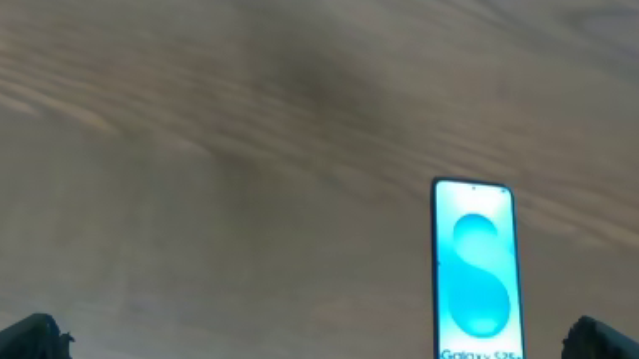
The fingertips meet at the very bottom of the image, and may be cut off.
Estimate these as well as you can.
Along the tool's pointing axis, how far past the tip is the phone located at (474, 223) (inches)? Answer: 13
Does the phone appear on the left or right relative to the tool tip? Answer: right
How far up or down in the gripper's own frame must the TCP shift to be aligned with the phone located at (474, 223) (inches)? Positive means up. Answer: -7
